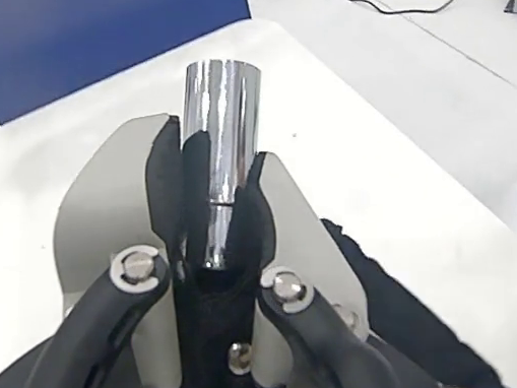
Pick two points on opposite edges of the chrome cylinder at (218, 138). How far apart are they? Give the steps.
Real size ≈ 5.5 cm
Opposite edges: (213, 268), (222, 60)
Size in the image = sqrt((222 - 213)^2 + (268 - 60)^2) = 208 px
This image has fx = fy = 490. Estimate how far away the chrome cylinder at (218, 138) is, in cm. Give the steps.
Depth = focal length * real size / size in the image = 490 * 5.5 / 208 = 13.0 cm
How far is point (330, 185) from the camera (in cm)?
41.5
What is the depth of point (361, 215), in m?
0.386
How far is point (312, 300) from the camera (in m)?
0.088
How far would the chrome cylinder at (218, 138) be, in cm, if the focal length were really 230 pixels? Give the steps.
Depth = focal length * real size / size in the image = 230 * 5.5 / 208 = 6.1 cm
